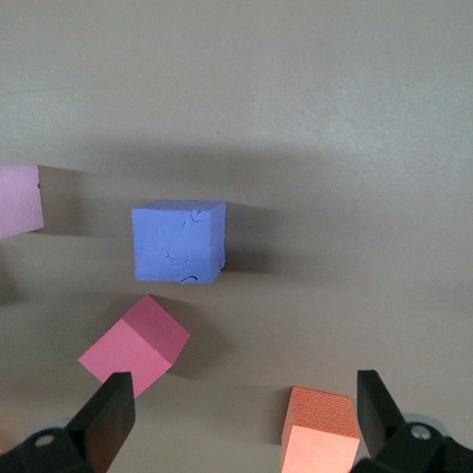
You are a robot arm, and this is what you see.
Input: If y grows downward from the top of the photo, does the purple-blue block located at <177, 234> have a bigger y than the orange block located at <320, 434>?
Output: no
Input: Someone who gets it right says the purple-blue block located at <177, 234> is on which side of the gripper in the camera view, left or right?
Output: left
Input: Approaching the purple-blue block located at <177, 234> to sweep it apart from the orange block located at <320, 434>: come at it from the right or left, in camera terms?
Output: right
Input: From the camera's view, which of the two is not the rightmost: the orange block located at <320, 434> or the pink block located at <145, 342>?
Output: the pink block
